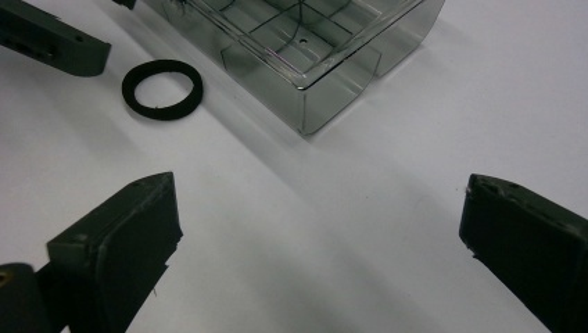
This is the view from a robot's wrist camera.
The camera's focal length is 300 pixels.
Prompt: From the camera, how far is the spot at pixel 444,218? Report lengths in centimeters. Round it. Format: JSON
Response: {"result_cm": 15}

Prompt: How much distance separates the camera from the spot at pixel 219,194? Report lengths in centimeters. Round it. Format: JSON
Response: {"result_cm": 15}

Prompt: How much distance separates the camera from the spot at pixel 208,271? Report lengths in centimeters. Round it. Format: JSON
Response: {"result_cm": 13}

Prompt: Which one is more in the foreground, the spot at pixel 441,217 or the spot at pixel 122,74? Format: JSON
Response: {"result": "spot at pixel 441,217"}

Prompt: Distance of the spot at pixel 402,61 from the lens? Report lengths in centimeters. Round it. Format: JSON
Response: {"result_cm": 20}

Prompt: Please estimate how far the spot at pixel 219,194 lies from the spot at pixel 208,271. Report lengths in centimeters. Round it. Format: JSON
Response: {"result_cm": 4}

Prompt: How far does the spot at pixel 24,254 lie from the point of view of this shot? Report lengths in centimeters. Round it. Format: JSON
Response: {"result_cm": 14}

